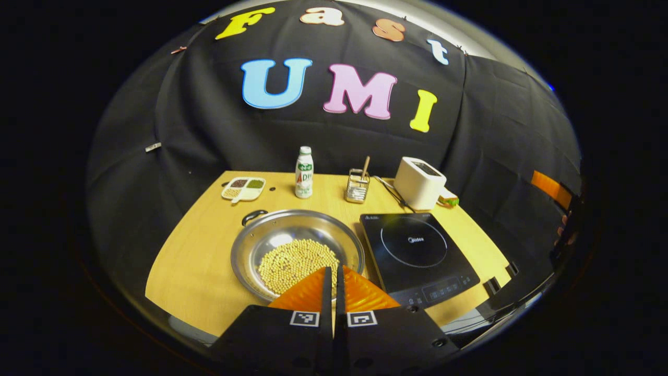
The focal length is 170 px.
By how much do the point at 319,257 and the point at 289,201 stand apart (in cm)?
29.6

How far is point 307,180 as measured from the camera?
574 mm

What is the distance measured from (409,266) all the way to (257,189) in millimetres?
574

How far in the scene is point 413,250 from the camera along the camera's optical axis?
0.354m

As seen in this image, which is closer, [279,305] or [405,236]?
[279,305]

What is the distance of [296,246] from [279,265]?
67mm

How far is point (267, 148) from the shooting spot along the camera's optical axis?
773 mm

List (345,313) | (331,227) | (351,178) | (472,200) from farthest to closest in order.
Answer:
(472,200), (351,178), (331,227), (345,313)

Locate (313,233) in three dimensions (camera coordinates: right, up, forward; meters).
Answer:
(-0.051, -0.118, 0.396)

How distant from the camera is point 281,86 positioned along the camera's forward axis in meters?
0.608

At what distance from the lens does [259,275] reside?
27.8 centimetres

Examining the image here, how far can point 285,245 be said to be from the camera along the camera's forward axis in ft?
1.199

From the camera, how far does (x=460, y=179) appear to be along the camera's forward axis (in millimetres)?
1028

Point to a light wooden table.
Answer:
(192, 261)

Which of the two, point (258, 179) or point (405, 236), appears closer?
point (405, 236)

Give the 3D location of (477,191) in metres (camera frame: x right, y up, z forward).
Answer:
(1.052, 0.001, 0.892)

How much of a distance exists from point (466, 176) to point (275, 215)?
1.322 meters

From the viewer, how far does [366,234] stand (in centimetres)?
40.6
